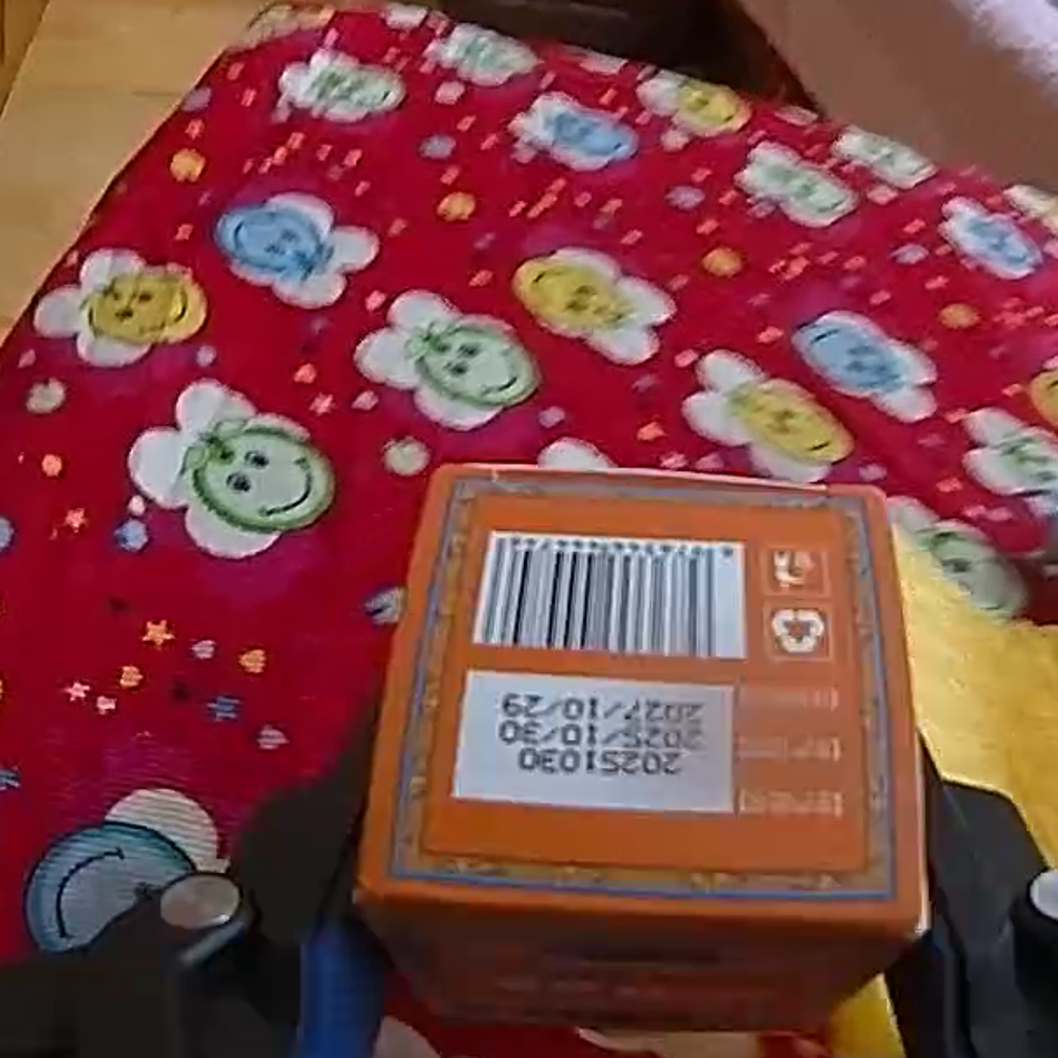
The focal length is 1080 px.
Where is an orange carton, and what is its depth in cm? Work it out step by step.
Position in the image: (648, 776)
Edges: (377, 735), (921, 764)
Size in pixels = √((921 - 377)² + (764 - 735)²) = 545 px
Physical size ≈ 4.4 cm
Distance = focal length × physical size / size in pixels = 1080 × 4.4 / 545 = 8.7 cm
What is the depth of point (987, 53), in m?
1.124
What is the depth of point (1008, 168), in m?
1.102
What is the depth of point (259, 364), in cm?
21.2
